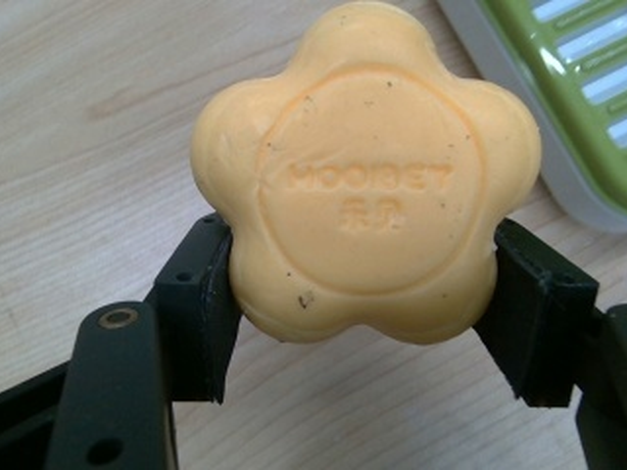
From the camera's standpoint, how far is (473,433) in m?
0.142

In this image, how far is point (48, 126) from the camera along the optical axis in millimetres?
160

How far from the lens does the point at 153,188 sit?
0.155 m

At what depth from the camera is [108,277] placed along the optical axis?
0.152m

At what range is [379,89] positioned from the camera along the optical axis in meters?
0.063

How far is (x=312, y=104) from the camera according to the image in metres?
0.063

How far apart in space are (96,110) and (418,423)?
0.162m

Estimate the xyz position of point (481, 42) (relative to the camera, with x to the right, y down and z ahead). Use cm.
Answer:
(5.4, -6.2, 13.7)

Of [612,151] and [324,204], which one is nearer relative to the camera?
[324,204]

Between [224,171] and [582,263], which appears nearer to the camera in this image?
[224,171]

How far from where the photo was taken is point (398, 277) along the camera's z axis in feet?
0.219

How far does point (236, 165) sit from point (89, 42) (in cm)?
14.1

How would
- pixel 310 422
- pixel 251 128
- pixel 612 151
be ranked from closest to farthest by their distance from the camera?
pixel 251 128 → pixel 612 151 → pixel 310 422

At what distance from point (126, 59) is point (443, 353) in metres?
0.160

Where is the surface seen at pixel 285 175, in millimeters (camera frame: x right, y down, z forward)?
(-4, -9, 64)

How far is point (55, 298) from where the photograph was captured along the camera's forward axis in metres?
0.152

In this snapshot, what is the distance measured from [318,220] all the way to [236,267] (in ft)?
0.058

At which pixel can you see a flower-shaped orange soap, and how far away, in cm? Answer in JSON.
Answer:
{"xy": [365, 165], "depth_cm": 6.4}
